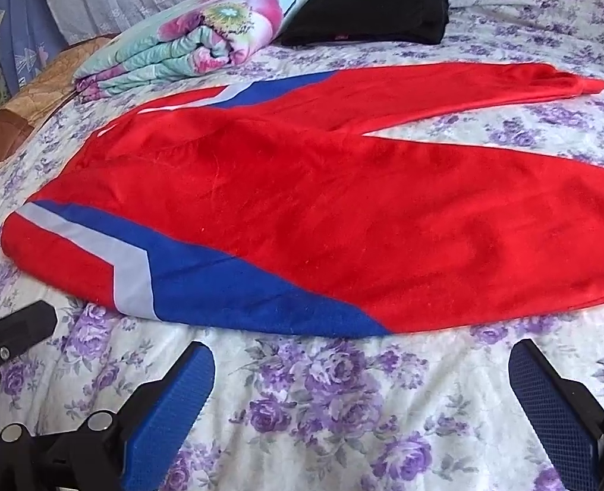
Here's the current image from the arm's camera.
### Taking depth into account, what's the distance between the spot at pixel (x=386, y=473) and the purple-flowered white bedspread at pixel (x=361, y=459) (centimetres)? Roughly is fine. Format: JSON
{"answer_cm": 1}

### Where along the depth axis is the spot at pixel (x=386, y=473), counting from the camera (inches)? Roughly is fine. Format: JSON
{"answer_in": 4}

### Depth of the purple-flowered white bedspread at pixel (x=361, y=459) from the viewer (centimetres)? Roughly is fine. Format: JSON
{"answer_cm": 12}

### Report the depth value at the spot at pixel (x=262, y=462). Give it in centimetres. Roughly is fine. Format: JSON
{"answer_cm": 13}

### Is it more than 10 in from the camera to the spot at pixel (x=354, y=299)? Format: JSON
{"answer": false}

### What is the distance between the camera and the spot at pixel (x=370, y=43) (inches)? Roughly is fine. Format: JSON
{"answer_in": 21}

